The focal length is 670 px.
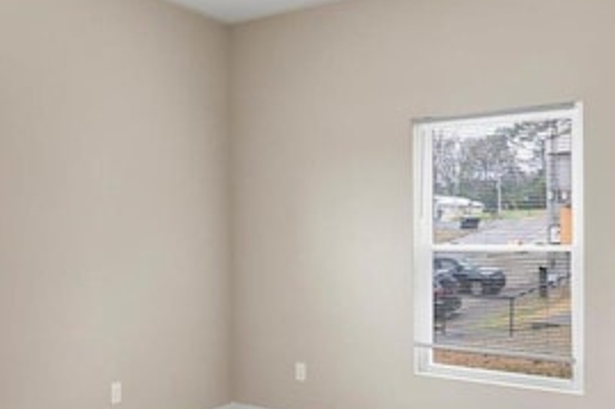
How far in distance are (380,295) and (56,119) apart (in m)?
2.21

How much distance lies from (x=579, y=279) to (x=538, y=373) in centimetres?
58

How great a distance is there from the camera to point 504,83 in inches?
153

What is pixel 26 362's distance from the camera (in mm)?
3455

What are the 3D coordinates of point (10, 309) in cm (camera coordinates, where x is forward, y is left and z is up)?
(338, 153, -54)

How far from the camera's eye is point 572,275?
12.1 feet

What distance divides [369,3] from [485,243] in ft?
5.59

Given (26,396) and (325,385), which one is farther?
(325,385)

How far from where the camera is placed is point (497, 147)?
3.98 m

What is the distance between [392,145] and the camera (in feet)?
14.0

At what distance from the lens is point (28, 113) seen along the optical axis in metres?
3.52

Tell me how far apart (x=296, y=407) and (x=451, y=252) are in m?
1.55

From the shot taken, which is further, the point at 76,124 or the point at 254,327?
the point at 254,327

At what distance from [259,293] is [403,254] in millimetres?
1166

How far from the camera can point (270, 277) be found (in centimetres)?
475

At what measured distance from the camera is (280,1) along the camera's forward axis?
452 cm

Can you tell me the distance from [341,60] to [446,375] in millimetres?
2124

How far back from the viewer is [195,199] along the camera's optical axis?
15.3ft

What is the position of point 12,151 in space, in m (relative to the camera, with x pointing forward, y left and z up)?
(3.43, 1.52, 0.27)

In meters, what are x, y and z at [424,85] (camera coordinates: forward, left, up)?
(4.16, -0.71, 0.72)
